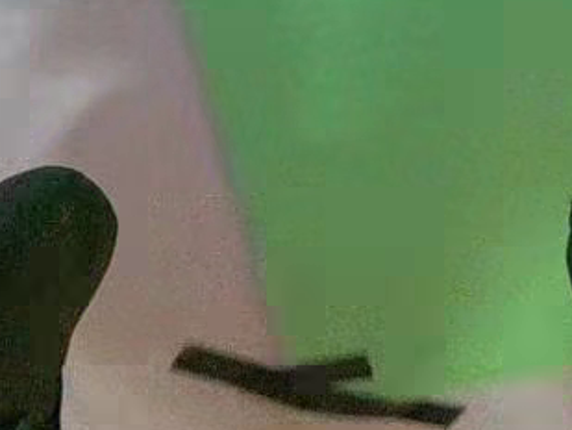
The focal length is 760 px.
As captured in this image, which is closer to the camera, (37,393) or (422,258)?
(37,393)

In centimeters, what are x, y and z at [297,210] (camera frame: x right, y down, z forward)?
(0.3, -0.2, 23.0)

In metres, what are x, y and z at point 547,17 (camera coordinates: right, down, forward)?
(0.068, -0.052, 0.195)

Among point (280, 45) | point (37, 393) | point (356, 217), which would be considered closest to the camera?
point (37, 393)

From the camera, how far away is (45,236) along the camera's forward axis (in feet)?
0.271

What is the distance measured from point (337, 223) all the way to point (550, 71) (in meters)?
0.076

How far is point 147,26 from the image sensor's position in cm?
18.6

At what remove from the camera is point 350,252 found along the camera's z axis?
0.243 m

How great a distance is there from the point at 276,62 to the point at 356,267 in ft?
0.265

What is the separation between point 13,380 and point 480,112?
0.549 ft

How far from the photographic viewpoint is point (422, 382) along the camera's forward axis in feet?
0.965

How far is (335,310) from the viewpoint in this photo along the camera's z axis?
0.261 meters

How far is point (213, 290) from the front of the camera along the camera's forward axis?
249mm

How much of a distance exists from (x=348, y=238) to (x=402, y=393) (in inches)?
3.48

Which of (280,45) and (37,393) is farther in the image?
(280,45)

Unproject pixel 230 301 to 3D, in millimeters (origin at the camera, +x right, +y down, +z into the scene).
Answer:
(-18, 28, 253)

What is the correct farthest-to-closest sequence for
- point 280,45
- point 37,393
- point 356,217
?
point 356,217, point 280,45, point 37,393

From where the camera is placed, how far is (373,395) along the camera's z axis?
0.297m

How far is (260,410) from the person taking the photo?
0.296 meters

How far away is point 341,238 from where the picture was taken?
0.783 ft

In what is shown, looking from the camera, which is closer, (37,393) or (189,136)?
(37,393)

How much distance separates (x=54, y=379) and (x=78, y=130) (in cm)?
12.8

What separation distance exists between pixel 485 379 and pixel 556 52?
142mm
